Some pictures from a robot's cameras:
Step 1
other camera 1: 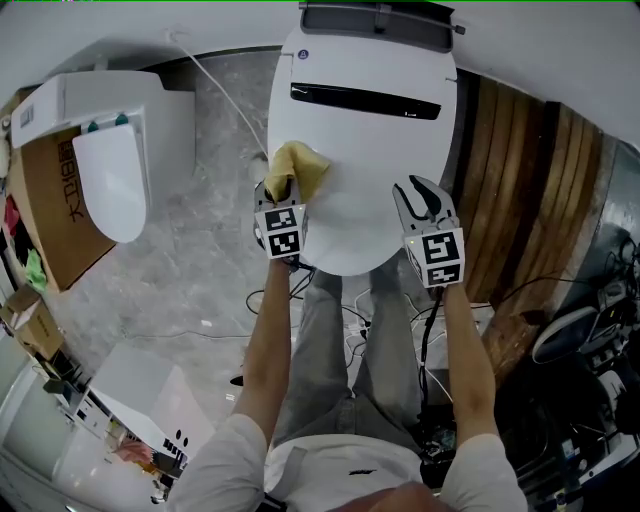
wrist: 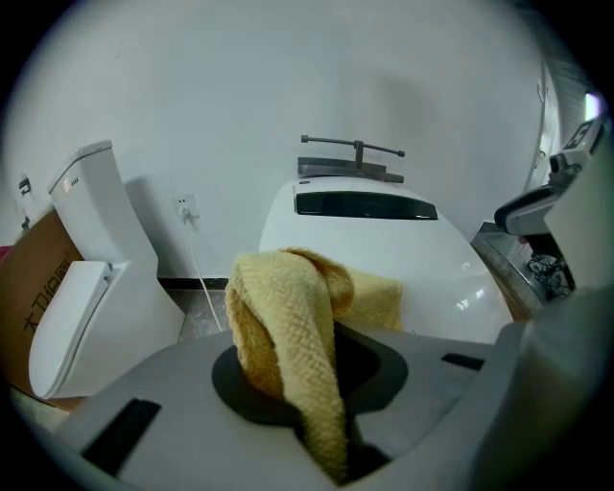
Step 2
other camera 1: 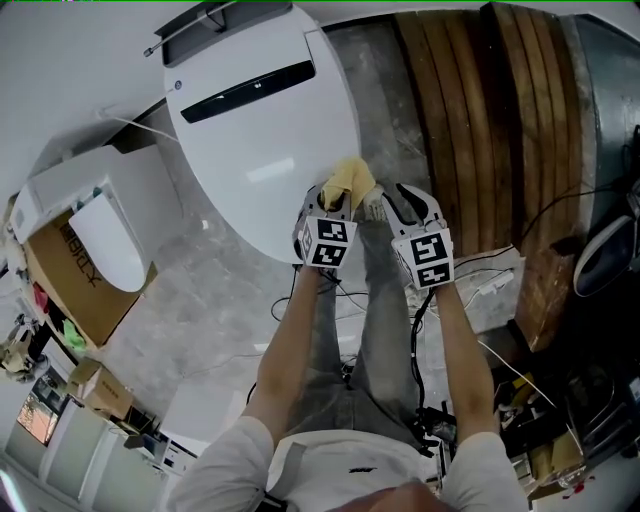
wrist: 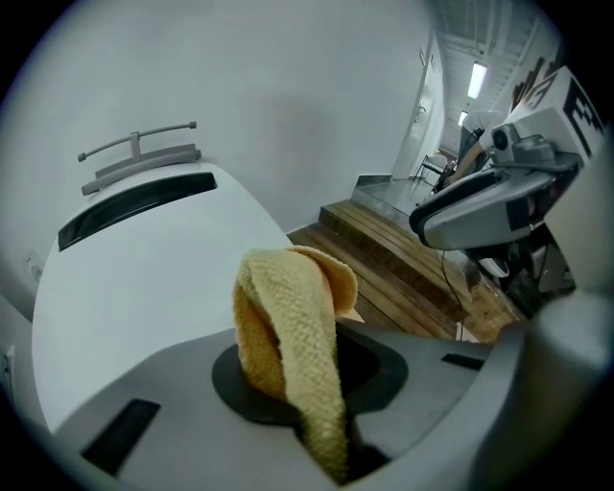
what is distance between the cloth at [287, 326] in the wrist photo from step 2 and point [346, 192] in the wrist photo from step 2 That's roughly 1.082 m.
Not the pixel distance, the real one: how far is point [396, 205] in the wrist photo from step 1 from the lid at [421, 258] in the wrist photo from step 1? About 0.111 m apart.
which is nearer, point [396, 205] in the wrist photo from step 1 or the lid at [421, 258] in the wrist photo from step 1 Going with the lid at [421, 258] in the wrist photo from step 1.
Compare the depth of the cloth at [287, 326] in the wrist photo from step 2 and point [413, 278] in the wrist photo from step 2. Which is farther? Point [413, 278] in the wrist photo from step 2, by depth.
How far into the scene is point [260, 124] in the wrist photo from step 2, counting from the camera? The camera is 0.390 m from point [260, 124] in the wrist photo from step 2.
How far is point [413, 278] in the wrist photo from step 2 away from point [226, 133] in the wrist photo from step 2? It comes to 0.981 m.
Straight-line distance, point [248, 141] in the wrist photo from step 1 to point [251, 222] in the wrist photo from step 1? That's roughly 0.251 m.
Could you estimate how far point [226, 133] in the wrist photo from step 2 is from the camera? The camera is 0.342 m from point [226, 133] in the wrist photo from step 2.
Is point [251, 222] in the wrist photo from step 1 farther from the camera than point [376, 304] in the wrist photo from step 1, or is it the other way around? The more distant is point [251, 222] in the wrist photo from step 1.
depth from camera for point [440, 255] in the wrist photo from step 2 Estimated at 0.736 m.
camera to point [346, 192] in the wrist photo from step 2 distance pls It's roughly 1.005 m from the lens.
